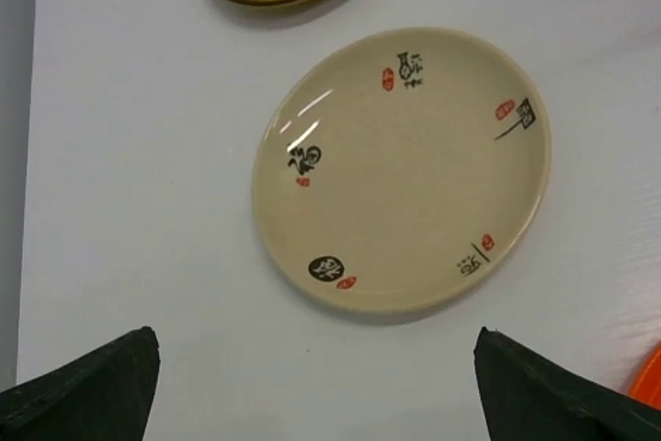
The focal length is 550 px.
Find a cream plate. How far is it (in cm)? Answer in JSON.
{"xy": [405, 158], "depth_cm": 27.7}
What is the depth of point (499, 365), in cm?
12.8
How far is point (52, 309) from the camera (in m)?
0.341
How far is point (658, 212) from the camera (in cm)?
22.8
